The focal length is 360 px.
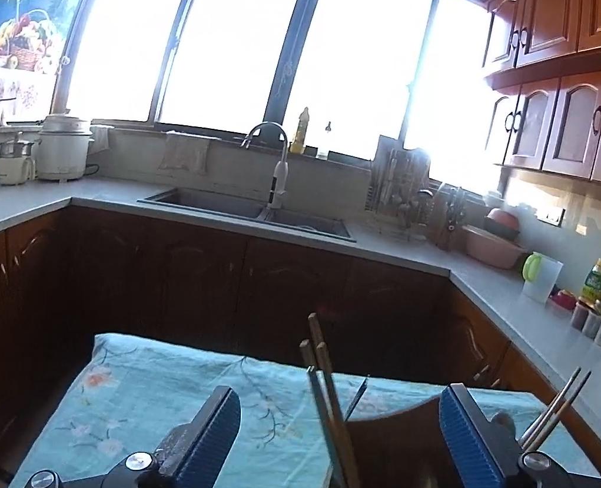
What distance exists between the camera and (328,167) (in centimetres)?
165.2

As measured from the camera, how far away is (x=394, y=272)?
121.3 centimetres

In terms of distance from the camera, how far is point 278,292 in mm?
1236

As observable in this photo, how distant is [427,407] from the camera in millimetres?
232

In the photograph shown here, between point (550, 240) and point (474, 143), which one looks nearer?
point (550, 240)

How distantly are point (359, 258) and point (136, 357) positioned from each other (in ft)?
2.837

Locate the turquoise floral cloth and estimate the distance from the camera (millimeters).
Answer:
[148, 439], 335 millimeters

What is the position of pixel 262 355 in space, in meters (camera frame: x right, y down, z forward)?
(-0.146, 0.407, 1.294)

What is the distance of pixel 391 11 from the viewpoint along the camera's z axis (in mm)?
1662

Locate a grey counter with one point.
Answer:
[501, 293]

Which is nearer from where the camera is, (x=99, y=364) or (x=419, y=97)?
(x=99, y=364)

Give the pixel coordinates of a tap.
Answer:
(280, 173)

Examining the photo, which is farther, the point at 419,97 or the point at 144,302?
the point at 419,97

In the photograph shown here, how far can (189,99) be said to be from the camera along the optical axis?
179.2 centimetres

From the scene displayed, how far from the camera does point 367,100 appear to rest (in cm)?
177.7

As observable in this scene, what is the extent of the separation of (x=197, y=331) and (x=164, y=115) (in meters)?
1.213

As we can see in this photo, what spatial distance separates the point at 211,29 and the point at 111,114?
0.716m

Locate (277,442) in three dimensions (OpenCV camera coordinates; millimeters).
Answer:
(-31, 229, 379)

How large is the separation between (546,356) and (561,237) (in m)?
0.933

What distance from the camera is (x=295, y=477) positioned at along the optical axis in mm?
331
